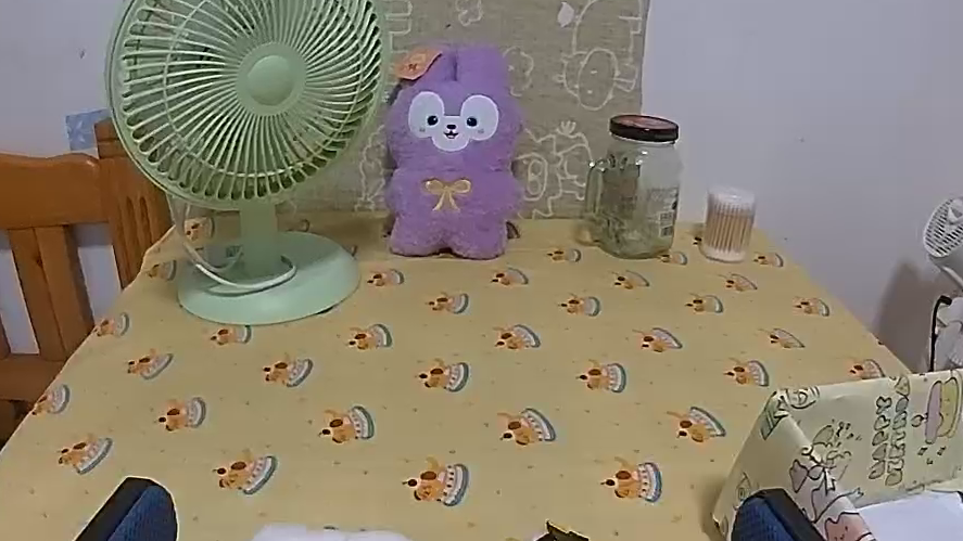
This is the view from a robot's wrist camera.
If a background remover erased everything farther away than the nearer of the purple plush and the green desk fan, would the purple plush survive? no
Consider two statements: the green desk fan is to the right of the purple plush, and the green desk fan is to the left of the purple plush. Which statement fails, the first claim or the second claim? the first claim
With only the camera's flash as light, would the purple plush receive less flash light than the green desk fan? yes
Suppose the picture is rotated 270 degrees clockwise. Is the green desk fan then in the top or bottom half? bottom
